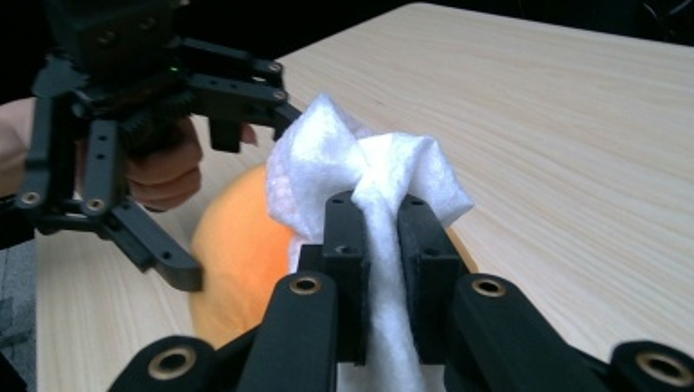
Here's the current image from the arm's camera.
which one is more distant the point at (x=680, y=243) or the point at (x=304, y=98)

The point at (x=304, y=98)

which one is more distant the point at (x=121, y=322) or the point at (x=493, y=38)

The point at (x=493, y=38)

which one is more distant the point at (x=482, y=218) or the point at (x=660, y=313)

The point at (x=482, y=218)

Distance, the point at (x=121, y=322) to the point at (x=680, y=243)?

34.4 cm

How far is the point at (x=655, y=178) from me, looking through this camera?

26.8 cm

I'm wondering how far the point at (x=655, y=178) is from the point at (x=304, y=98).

33.4 cm

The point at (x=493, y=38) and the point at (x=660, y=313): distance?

38.3 cm

